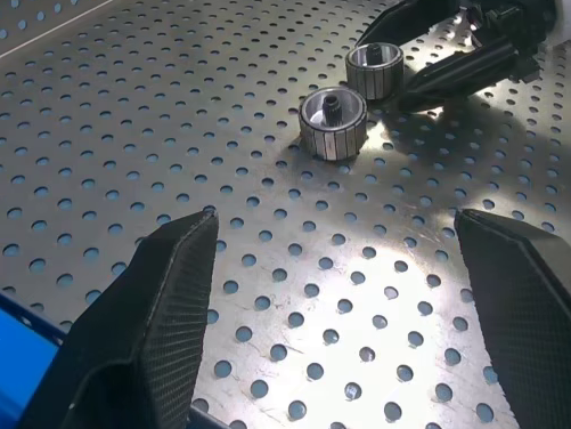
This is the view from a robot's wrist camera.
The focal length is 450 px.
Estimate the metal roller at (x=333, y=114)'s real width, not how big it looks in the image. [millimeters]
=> 34 mm.
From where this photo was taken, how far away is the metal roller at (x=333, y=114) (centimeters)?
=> 23.5 cm.
